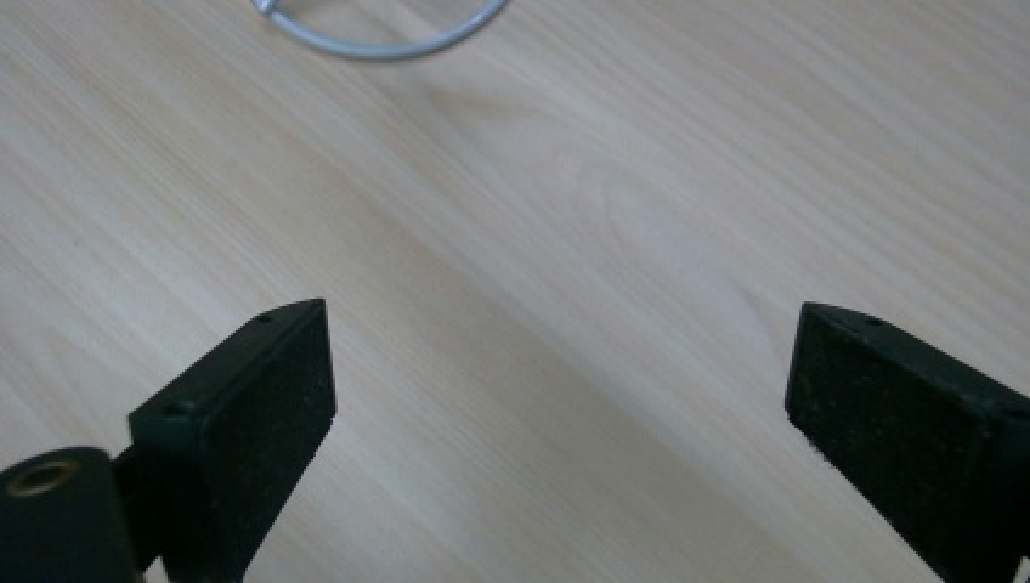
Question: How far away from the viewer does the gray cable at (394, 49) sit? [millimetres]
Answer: 231

